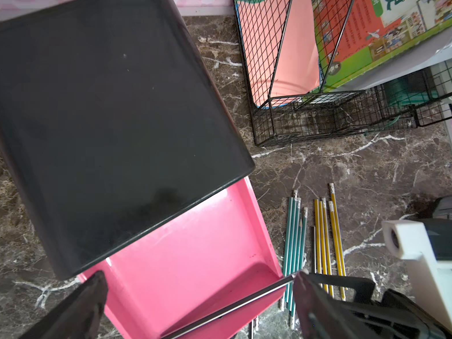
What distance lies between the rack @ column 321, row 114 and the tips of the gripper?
441 millimetres
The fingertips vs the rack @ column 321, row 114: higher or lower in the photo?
lower
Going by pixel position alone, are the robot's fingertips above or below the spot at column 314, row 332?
above
